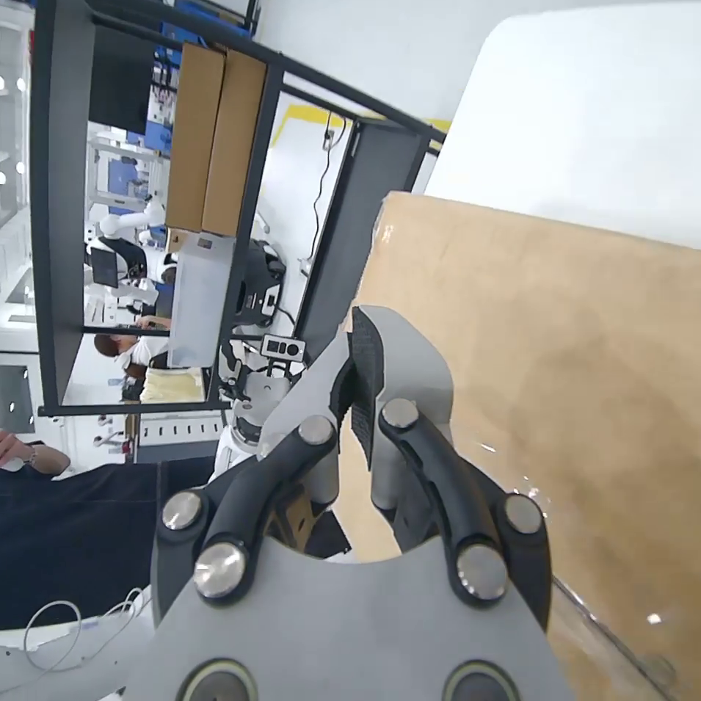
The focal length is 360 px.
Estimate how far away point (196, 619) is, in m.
0.050
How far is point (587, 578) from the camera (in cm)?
12.1
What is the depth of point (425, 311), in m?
0.199
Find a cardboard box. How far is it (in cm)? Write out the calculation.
Position in the image: (201, 67)
Edges: (182, 229), (205, 48)
Apparent size = sqrt((205 - 182)**2 + (229 - 48)**2) = 182 px
Physical size ~ 28.6 cm
Distance from the camera = focal length * physical size / apparent size = 360 * 28.6 / 182 = 56.6 cm
